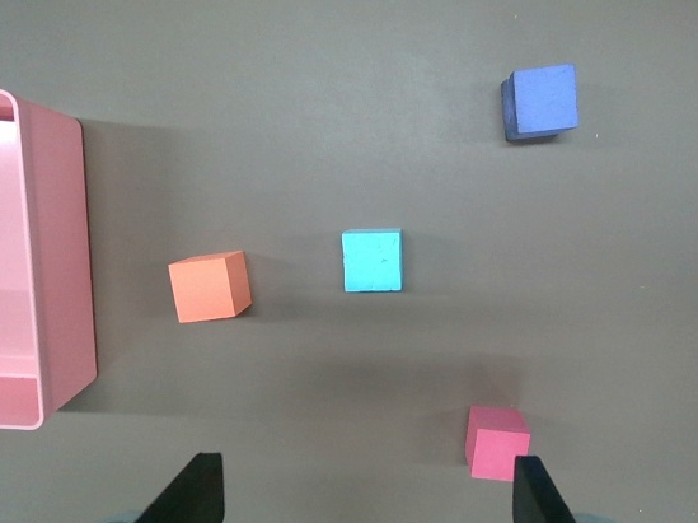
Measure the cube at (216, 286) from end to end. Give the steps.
Physical size: about 7.9 cm
Edge pixels: (173, 293), (249, 281)
Size in the image = sqrt((249 - 173)^2 + (293 - 281)^2) = 77 px
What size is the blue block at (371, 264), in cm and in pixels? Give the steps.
Physical size: about 6.2 cm
Edge pixels: (371, 229), (371, 290)
Size in the image = 290 - 229 = 61 px
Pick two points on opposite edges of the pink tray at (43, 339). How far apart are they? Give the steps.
Physical size: about 30.3 cm
Edge pixels: (43, 108), (43, 420)
Size in the image = 420 - 108 = 312 px
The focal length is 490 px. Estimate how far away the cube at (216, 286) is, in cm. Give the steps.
Distance from the camera = focal length * physical size / size in the image = 490 * 7.9 / 77 = 50.3 cm
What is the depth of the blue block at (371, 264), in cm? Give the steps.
Distance from the camera = focal length * physical size / size in the image = 490 * 6.2 / 61 = 49.8 cm
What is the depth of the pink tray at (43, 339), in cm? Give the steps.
Distance from the camera = focal length * physical size / size in the image = 490 * 30.3 / 312 = 47.6 cm
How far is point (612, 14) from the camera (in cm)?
51.1
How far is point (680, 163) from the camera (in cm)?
53.8
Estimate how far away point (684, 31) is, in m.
0.514
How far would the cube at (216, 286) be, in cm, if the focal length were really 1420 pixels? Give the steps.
Distance from the camera = focal length * physical size / size in the image = 1420 * 7.9 / 77 = 145.7 cm
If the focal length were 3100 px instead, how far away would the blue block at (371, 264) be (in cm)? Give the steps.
Distance from the camera = focal length * physical size / size in the image = 3100 * 6.2 / 61 = 315.1 cm
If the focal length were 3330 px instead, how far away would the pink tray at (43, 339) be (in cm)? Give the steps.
Distance from the camera = focal length * physical size / size in the image = 3330 * 30.3 / 312 = 323.4 cm
